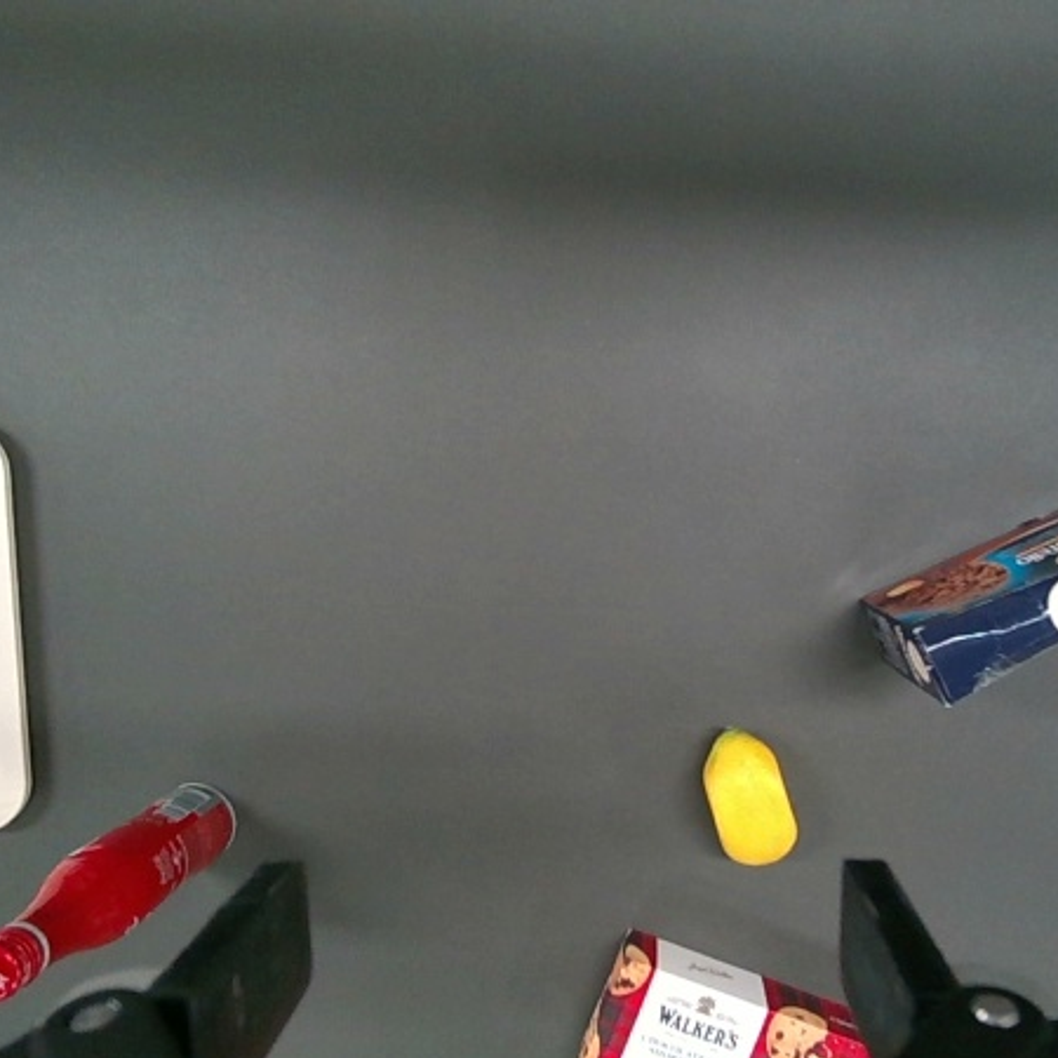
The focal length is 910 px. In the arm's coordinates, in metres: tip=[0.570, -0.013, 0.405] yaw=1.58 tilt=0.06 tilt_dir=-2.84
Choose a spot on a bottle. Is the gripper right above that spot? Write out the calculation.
Bottle: pixel (106, 887)
Where the gripper would land: (621, 602)
Gap right in the picture ≈ -0.264 m
Gap up in the picture ≈ -0.130 m
Picture right, in the arm's axes = (cos(yaw), sin(yaw)) = (cos(1.58), sin(1.58)) = (-0.009, 1.000)
Picture up, in the arm's axes = (-sin(yaw), cos(yaw)) = (-1.000, -0.009)
Move = gap right × picture right + gap up × picture up = -0.264 × (-0.009, 1.000) + (-0.130) × (-1.000, -0.009) = (0.132, -0.263) m
New position = tip + move = (0.570, -0.013) + (0.132, -0.263) = (0.702, -0.276) m
Distance to move = √(0.132² + (-0.263)²) = 0.294 m
Lined up (within 0.02 m)? 0.294 ≥ 0.02, so no
